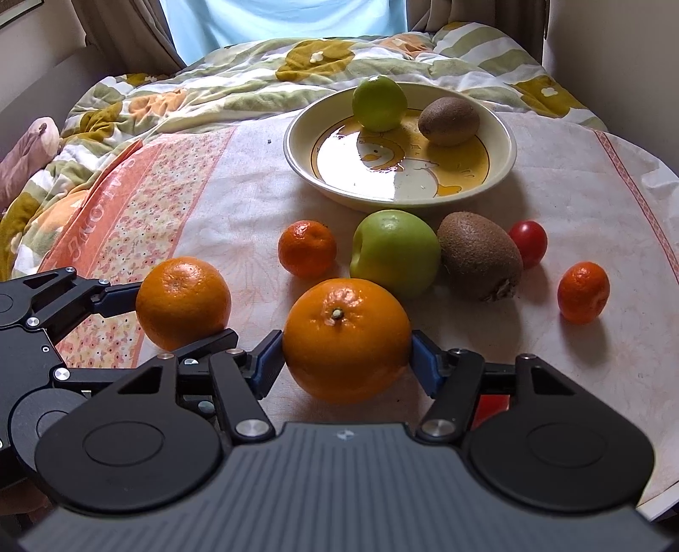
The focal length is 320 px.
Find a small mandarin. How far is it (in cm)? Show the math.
Location: (306, 248)
Edge pixels: (307, 220), (307, 280)
Size in pixels = 280 − 220 = 60 px
Real size ≈ 3.9 cm
Depth = focal length × real size / size in pixels = 320 × 3.9 / 60 = 20.8 cm
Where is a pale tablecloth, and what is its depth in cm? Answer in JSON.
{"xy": [573, 203], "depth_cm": 22.5}
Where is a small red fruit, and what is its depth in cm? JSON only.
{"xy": [528, 242], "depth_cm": 17.9}
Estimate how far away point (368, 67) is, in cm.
72.5
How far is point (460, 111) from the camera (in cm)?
24.6
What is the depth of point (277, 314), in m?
0.199
